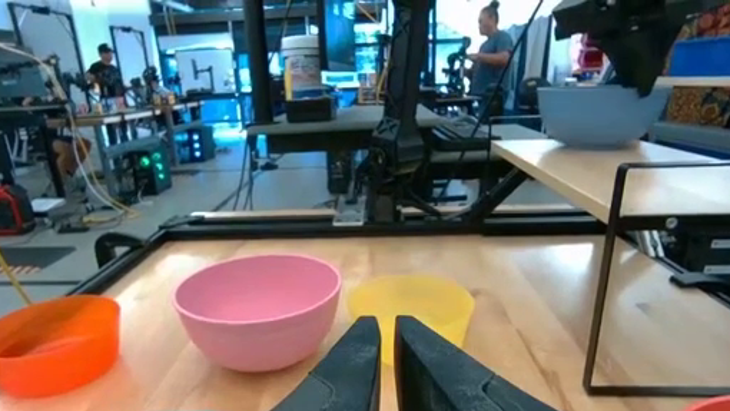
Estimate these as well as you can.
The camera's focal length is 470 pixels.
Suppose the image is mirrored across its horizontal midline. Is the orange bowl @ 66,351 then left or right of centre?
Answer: Left.
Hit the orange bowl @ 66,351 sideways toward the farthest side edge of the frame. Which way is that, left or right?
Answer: Right.
